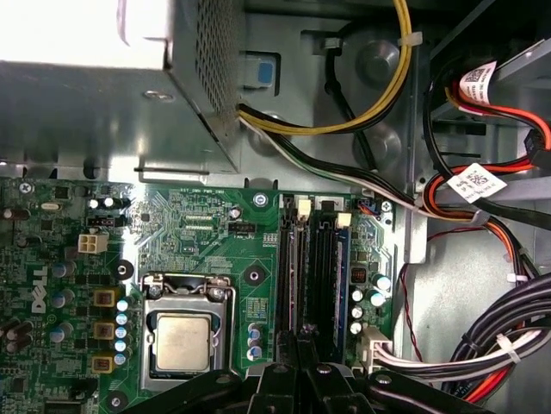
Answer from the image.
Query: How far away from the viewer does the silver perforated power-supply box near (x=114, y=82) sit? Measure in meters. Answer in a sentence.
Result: The estimated depth of the silver perforated power-supply box near (x=114, y=82) from the camera is 0.061 meters.
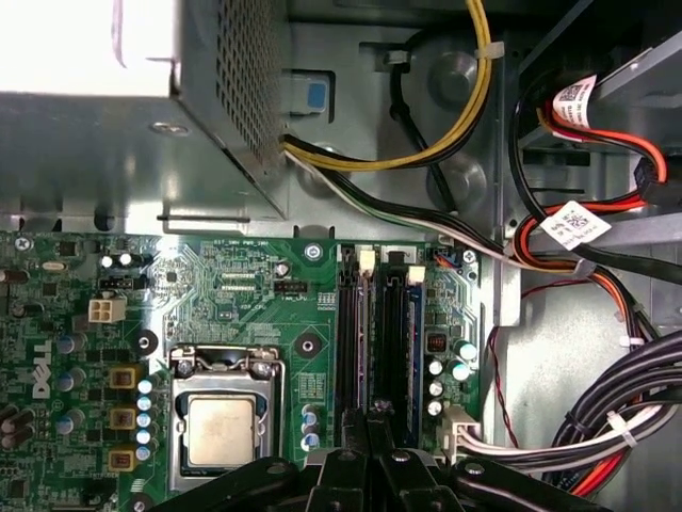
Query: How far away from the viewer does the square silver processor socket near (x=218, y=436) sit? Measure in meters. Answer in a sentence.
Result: The estimated depth of the square silver processor socket near (x=218, y=436) from the camera is 0.188 meters.
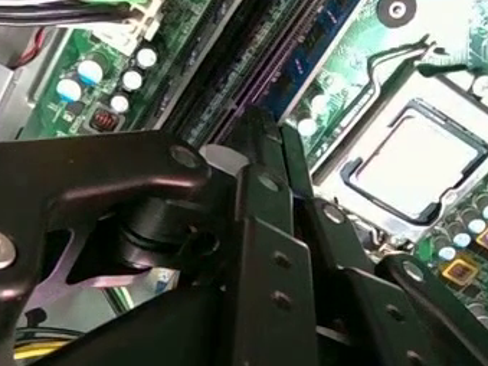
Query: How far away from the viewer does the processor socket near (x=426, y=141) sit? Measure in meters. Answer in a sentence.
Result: The estimated depth of the processor socket near (x=426, y=141) from the camera is 0.188 meters.
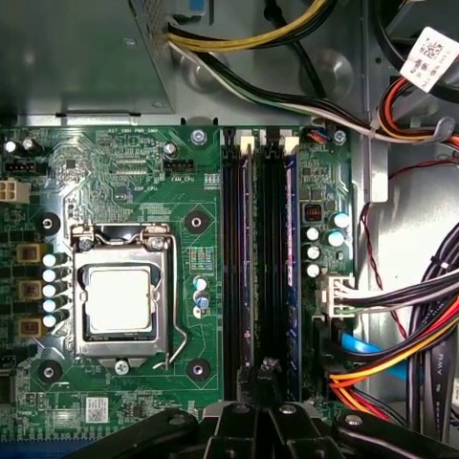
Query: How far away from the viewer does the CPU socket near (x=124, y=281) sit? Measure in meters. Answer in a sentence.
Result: The estimated depth of the CPU socket near (x=124, y=281) from the camera is 0.186 meters.
